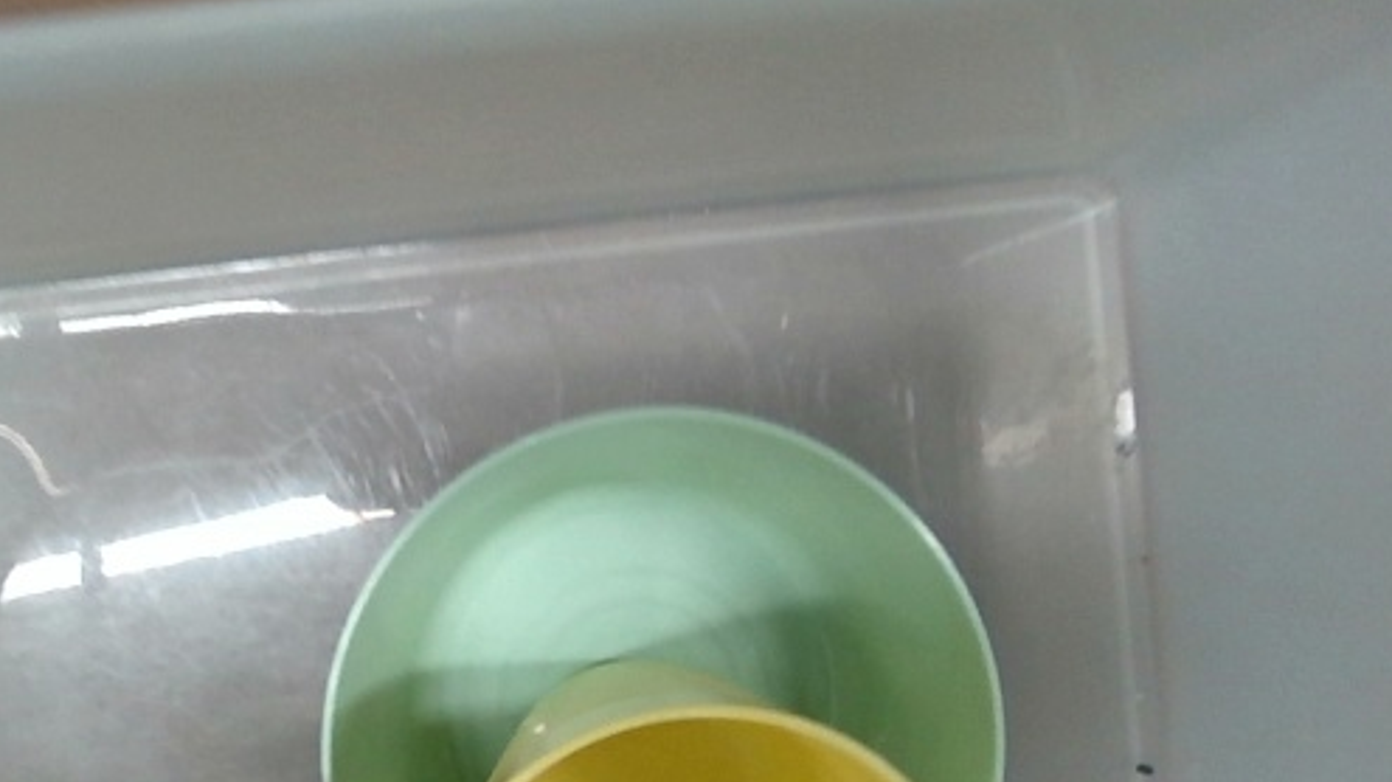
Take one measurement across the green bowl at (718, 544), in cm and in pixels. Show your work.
Actual size: about 11.5 cm
Edge pixels: (339, 647), (986, 637)
Apparent size = sqrt((986 - 339)^2 + (647 - 637)^2) = 647 px
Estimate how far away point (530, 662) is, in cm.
23.1
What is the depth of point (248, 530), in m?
0.231
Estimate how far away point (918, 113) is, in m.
0.188
